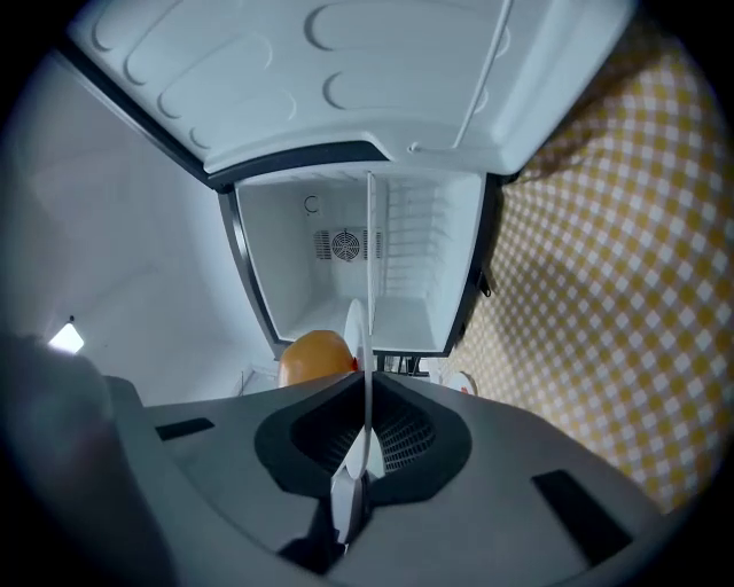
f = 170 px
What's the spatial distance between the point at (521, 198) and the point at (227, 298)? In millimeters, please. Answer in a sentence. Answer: The straight-line distance between the point at (521, 198) and the point at (227, 298) is 2128 millimetres.
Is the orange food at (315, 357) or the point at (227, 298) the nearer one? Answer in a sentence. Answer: Between the orange food at (315, 357) and the point at (227, 298), the lens is nearest to the orange food at (315, 357).
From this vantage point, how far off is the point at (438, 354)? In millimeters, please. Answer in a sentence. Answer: From the lens, the point at (438, 354) is about 400 millimetres away.
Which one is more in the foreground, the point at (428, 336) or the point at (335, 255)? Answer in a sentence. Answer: For the point at (428, 336) versus the point at (335, 255), closer to the camera is the point at (428, 336).
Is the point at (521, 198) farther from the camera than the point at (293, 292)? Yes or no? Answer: no
